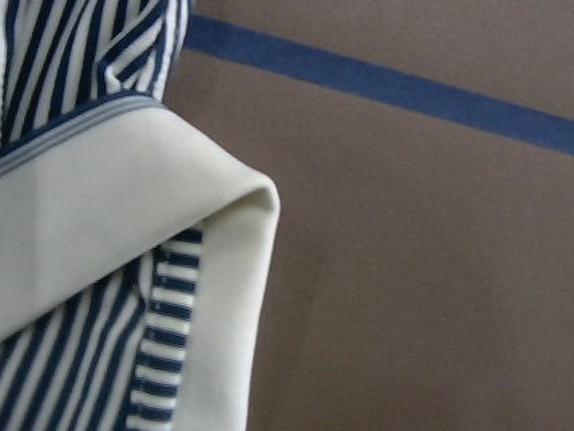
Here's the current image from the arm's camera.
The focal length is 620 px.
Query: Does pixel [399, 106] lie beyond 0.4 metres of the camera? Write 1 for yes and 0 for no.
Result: 0
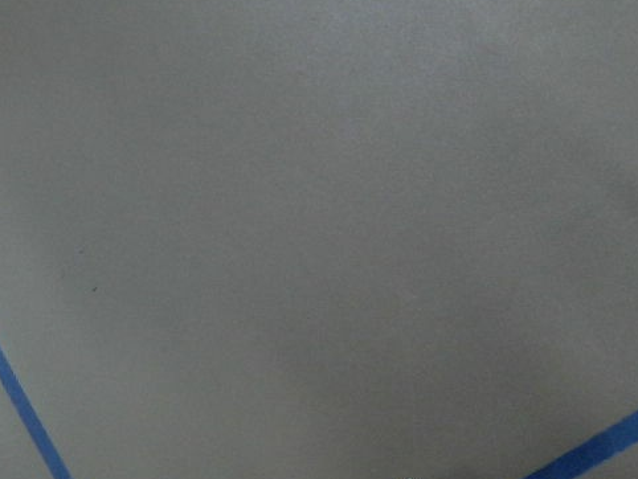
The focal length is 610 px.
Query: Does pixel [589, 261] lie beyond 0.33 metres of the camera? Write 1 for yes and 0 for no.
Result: 0
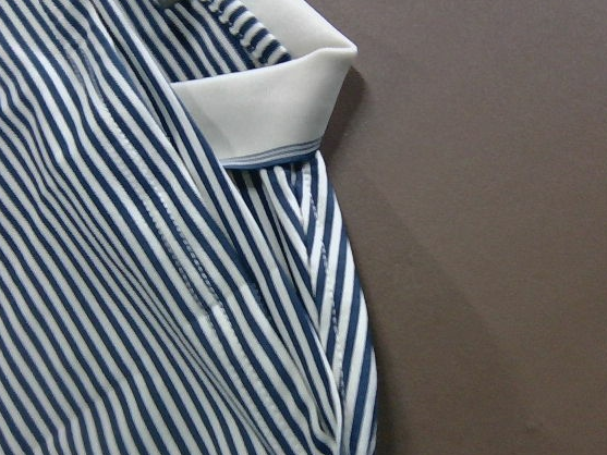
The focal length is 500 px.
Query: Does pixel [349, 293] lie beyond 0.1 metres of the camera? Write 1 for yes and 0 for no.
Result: 1
